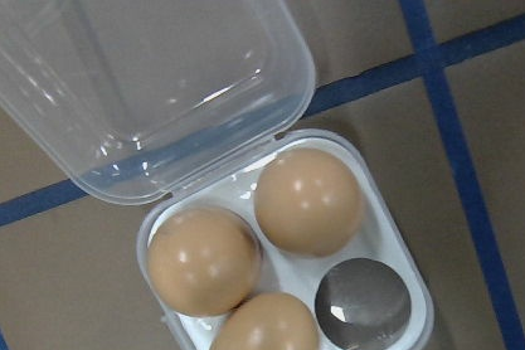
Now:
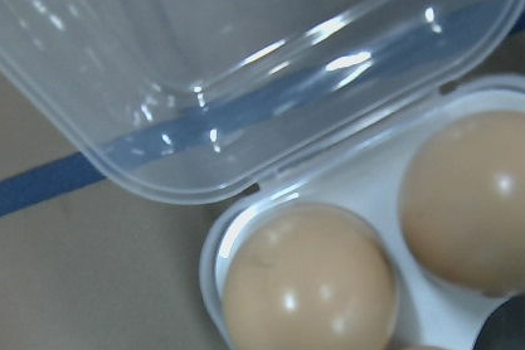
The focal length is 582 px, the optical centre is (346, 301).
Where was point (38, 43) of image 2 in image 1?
[40, 112]
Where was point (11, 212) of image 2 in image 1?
[17, 221]
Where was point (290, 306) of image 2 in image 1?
[183, 259]
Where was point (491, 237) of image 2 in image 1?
[297, 218]
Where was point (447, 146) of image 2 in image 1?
[276, 169]
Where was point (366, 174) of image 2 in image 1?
[239, 188]
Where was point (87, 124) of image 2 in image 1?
[70, 162]
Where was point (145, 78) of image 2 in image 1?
[108, 133]
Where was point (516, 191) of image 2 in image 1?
[309, 192]
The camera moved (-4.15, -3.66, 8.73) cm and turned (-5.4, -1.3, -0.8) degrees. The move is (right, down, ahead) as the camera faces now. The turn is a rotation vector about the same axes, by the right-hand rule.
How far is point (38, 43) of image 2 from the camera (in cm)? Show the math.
In image 1: (40, 112)
Lens distortion: small
Corrected for the turn = (40, 112) rotated by (5.4, 1.3, 0.8) degrees = (49, 48)
Parallax in x = 49 - 38 = 11 px
Pixels from centre = 49 - 346 = -297 px
Depth = (focal length * move right - pixels from centre * move ahead) / parallax = (582 * (-4.15) - (-297) * 8.73) / 11 = (-2415.3 - (-2592.81)) / 11 = 177.51 / 11 = 16.1 cm
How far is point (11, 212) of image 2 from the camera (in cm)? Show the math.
In image 1: (17, 221)
Lens distortion: small
Corrected for the turn = (17, 221) rotated by (5.4, 1.3, 0.8) degrees = (30, 161)
Parallax in y = 161 - 212 = -51 px
Pixels from centre = 161 - 301 = -140 px
Depth = (focal length * move down - pixels from centre * move ahead) / parallax = (582 * (-3.66) - (-140) * 8.73) / (-51) = (-2130.12 - (-1222.2)) / (-51) = -907.92 / (-51) = 17.8 cm
